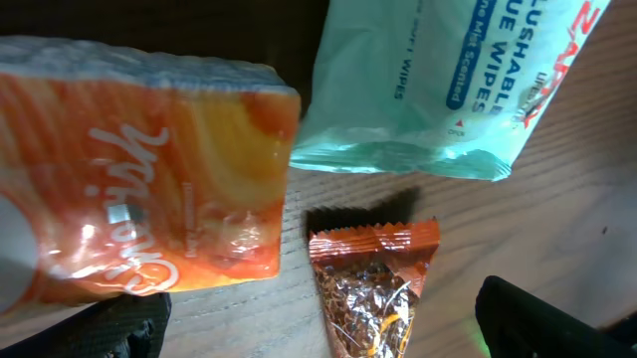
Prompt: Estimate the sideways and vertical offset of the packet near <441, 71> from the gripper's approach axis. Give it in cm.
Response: right by 3.0 cm / up by 6.2 cm

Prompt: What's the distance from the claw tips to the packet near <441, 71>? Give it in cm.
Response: 6.9 cm

